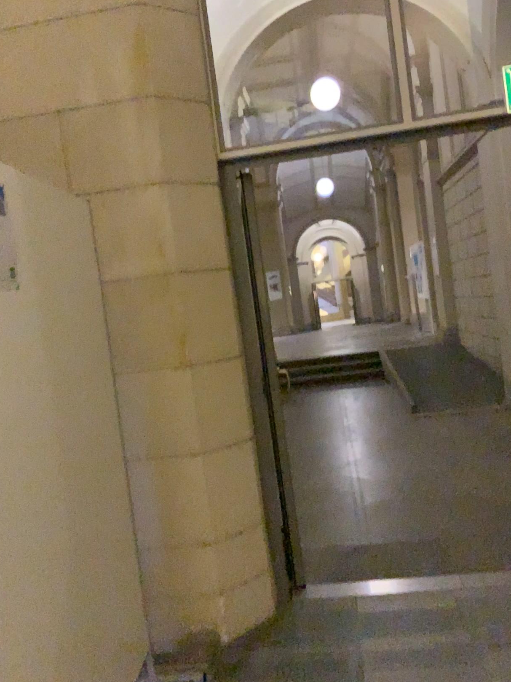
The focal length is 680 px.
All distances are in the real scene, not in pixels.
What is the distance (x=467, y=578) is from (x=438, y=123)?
2.18 m

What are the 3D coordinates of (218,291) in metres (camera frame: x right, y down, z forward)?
(-0.17, -0.23, 3.10)

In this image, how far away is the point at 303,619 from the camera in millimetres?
3098

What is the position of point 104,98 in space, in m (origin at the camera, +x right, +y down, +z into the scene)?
(-0.66, -1.06, 2.93)

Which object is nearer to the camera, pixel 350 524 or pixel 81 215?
pixel 81 215

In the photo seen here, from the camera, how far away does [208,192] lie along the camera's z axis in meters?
3.08

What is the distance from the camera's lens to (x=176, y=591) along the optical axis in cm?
302

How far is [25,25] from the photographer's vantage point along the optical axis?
2946 millimetres

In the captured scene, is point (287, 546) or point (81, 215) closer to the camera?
point (81, 215)

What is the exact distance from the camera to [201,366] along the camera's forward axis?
9.94 ft

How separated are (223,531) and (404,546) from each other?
4.19ft

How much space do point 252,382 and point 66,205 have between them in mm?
1301

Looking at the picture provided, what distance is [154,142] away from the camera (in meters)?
2.92

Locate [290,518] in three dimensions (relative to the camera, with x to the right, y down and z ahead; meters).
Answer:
(0.22, 1.10, 4.23)

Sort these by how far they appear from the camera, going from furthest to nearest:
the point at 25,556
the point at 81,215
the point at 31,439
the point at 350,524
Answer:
the point at 350,524, the point at 81,215, the point at 31,439, the point at 25,556

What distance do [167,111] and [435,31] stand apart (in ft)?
4.28

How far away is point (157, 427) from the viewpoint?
297cm

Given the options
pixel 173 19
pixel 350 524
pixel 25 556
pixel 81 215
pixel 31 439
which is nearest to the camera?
pixel 25 556

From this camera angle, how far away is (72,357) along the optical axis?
2.27 m

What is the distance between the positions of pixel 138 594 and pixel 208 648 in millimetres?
420

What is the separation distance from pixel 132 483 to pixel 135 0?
2.11 metres

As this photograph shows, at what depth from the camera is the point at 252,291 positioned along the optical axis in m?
3.35

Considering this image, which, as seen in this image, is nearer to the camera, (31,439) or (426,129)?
(31,439)
